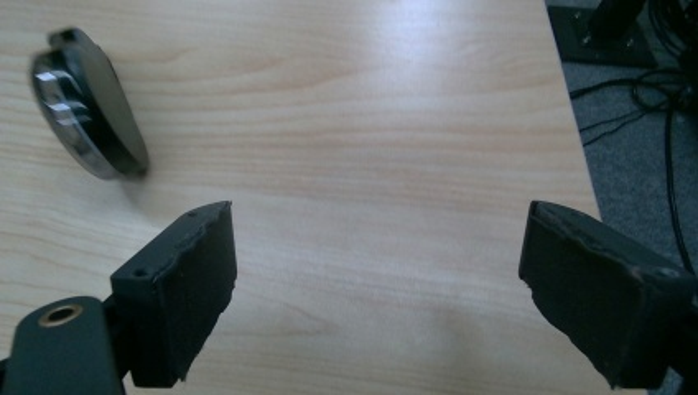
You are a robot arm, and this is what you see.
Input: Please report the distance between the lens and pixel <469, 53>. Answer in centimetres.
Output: 19.4 centimetres, roughly.
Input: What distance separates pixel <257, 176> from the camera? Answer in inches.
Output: The depth is 6.0 inches.
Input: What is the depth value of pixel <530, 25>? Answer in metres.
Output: About 0.207 metres from the camera.
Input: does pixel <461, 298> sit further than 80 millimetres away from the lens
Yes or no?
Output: yes
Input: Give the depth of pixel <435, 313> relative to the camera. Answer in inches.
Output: Pixel <435, 313> sits about 4.9 inches away.
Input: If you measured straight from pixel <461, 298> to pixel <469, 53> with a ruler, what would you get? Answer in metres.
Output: My estimate is 0.135 metres.
